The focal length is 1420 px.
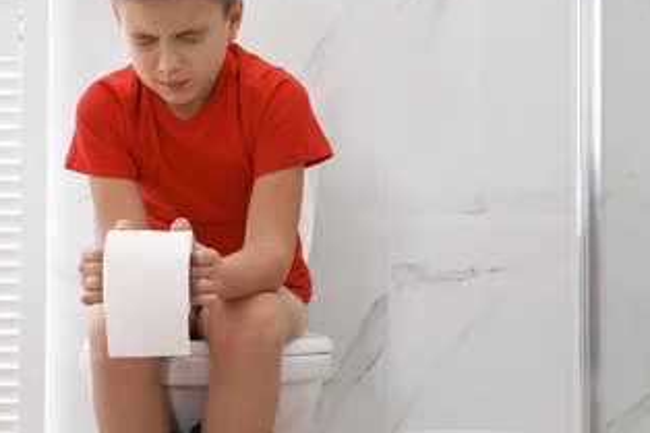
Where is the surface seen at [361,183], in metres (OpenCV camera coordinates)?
(0.06, -0.06, 2.42)

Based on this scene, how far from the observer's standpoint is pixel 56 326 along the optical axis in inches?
93.2

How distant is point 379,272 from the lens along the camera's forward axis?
2.41 m

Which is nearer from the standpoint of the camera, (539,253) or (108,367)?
(108,367)

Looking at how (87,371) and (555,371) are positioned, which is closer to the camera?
(87,371)

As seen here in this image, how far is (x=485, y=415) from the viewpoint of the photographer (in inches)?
95.4

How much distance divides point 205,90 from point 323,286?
1.65 feet

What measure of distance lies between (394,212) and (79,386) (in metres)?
0.61

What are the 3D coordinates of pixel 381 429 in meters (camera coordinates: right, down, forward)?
(0.10, 0.36, 2.40)

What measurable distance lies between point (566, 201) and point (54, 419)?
3.08ft

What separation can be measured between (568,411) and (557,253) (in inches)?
10.5

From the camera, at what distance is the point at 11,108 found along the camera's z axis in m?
2.35

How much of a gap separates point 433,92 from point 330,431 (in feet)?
1.97

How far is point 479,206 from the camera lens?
2441mm

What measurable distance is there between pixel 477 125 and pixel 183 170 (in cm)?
61

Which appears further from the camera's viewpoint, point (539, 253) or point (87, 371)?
point (539, 253)

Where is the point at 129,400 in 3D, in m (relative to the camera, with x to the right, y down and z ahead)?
(-0.25, 0.23, 1.78)

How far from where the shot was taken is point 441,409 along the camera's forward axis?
2417 mm

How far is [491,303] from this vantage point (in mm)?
2437

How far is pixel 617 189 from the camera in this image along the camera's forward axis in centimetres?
231

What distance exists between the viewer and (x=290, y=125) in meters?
2.00
